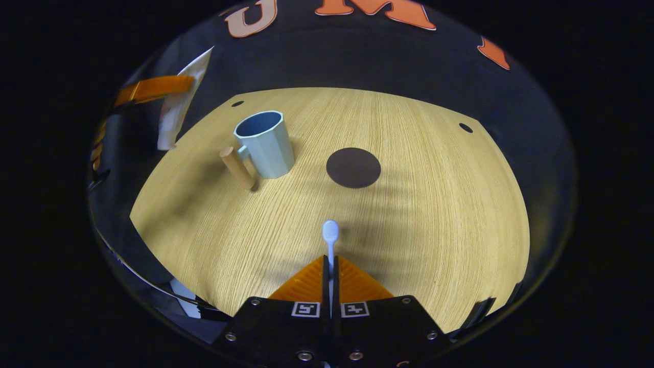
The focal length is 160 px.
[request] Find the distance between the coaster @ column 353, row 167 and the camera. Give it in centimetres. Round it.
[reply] 26 centimetres
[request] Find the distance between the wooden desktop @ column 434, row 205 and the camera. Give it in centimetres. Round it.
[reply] 21 centimetres
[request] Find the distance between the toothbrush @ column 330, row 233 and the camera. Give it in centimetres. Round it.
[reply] 14 centimetres
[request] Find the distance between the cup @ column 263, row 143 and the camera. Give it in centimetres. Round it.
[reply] 19 centimetres
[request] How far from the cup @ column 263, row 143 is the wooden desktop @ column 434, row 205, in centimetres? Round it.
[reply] 26 centimetres
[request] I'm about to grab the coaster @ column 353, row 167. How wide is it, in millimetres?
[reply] 88 millimetres
